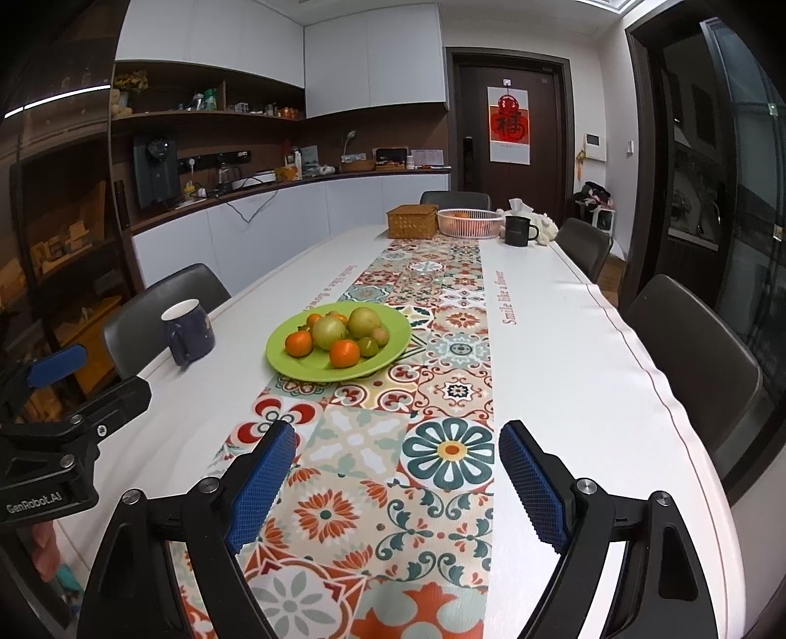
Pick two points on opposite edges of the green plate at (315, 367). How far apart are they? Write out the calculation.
Physical size ≈ 21.7 cm
Opposite edges: (266, 356), (410, 327)
Size in pixels = √((410 - 266)² + (356 - 327)²) = 147 px
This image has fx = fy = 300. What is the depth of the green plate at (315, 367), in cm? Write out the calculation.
Distance = focal length × physical size / size in pixels = 300 × 21.7 / 147 = 44.3 cm
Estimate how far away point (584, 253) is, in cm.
76.7
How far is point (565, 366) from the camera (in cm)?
38.2
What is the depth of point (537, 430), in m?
0.294
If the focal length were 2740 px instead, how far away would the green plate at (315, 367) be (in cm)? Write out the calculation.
Distance = focal length × physical size / size in pixels = 2740 × 21.7 / 147 = 404.5 cm
